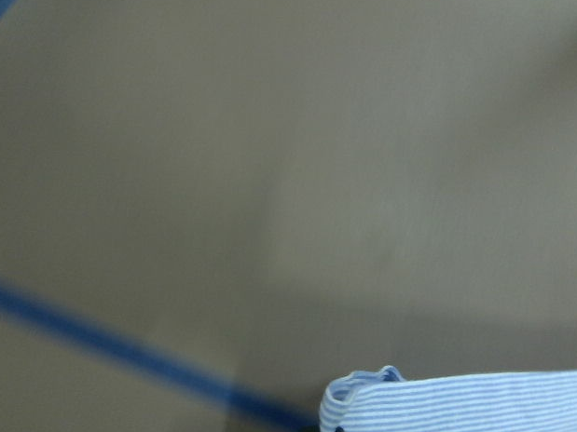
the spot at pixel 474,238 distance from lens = 0.245 m
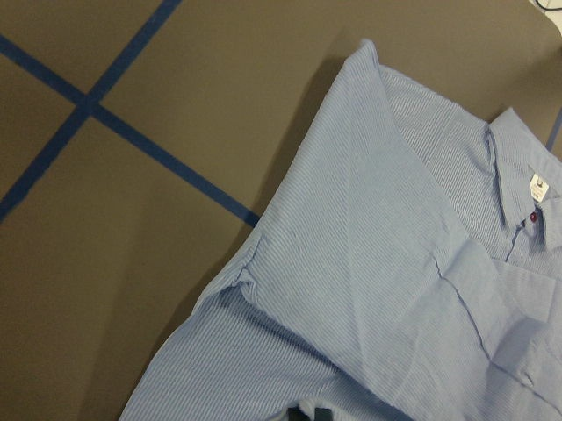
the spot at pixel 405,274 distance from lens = 0.367 m
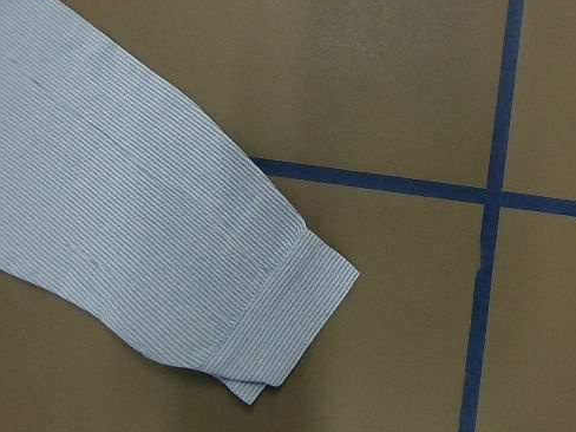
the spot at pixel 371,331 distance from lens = 0.340 m
